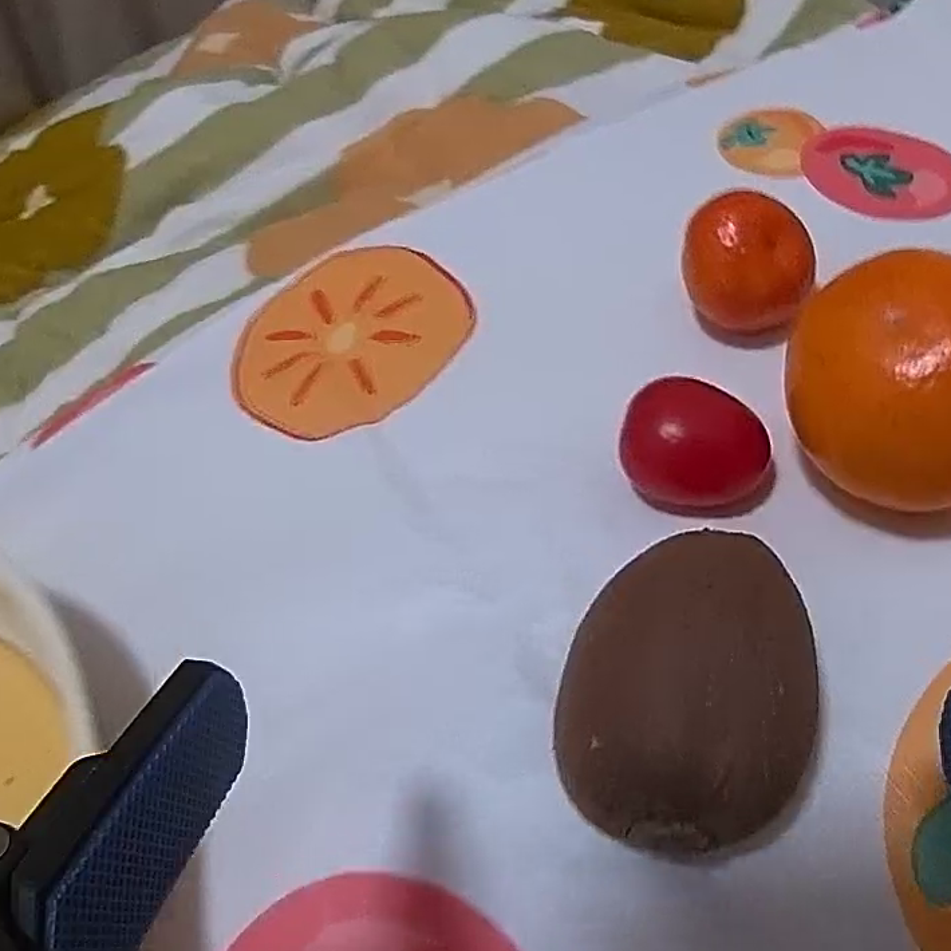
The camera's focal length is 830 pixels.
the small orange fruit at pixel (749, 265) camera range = 21 cm
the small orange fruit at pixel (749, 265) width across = 4 cm
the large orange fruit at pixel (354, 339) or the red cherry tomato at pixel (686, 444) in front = the red cherry tomato
